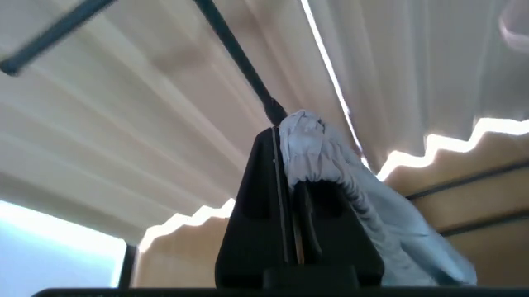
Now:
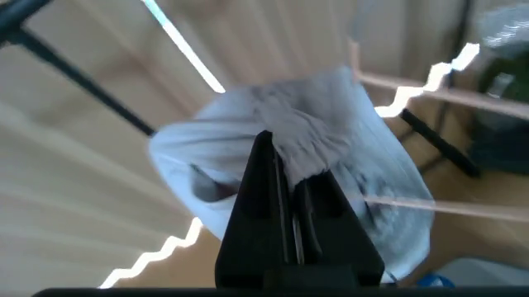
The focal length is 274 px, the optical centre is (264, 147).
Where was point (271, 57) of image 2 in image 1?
[396, 40]
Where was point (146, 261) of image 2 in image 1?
[207, 214]
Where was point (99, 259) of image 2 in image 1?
[169, 201]
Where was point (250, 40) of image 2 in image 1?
[379, 16]
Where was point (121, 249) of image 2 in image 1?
[188, 198]
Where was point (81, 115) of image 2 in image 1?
[190, 66]
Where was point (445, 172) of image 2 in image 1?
out of view
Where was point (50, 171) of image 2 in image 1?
[152, 113]
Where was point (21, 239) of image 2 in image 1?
[116, 166]
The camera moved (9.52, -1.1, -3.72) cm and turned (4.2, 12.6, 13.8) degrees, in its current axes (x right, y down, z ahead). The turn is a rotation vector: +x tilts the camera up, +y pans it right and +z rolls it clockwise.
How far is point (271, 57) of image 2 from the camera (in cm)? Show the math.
In image 1: (396, 40)
Lens distortion: small
Corrected for the turn = (396, 40) rotated by (-4.2, -12.6, -13.8) degrees = (302, 50)
Disparity in x = 302 - 271 = 31 px
Pixels from centre = 302 - 264 = 38 px
Depth = (focal length × move right - pixels from centre × move ahead) / disparity = (274 × 9.52 - 38 × (-3.72)) / 31 = (2608.48 - (-141.36)) / 31 = 2749.84 / 31 = 88.7 cm
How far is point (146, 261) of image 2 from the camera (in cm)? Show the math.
In image 1: (207, 214)
Lens distortion: small
Corrected for the turn = (207, 214) rotated by (-4.2, -12.6, -13.8) degrees = (161, 261)
Disparity in x = 161 - 146 = 15 px
Pixels from centre = 161 - 264 = -103 px
Depth = (focal length × move right - pixels from centre × move ahead) / disparity = (274 × 9.52 - (-103) × (-3.72)) / 15 = (2608.48 - 383.16) / 15 = 2225.32 / 15 = 148.4 cm
